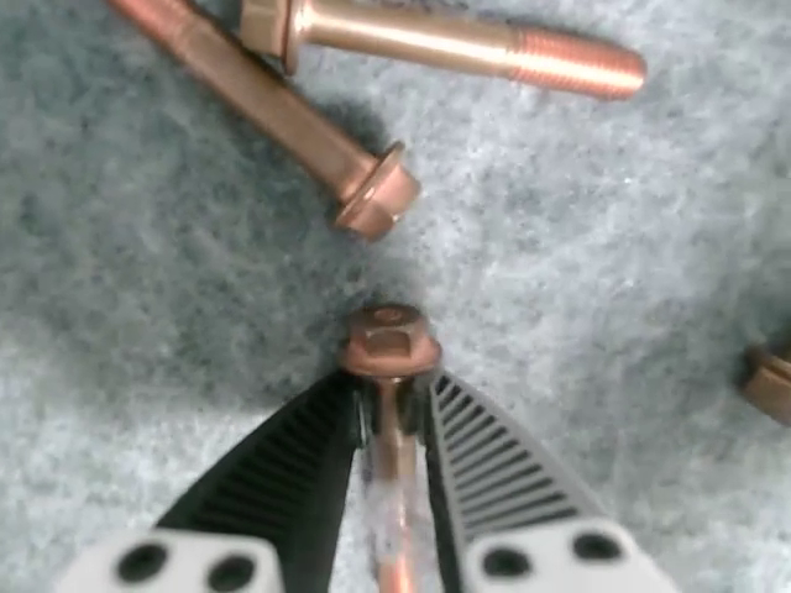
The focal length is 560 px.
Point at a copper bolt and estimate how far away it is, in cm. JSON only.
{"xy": [537, 56], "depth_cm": 10.6}
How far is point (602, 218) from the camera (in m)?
0.122
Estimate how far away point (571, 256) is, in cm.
12.2
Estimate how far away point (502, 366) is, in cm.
12.5
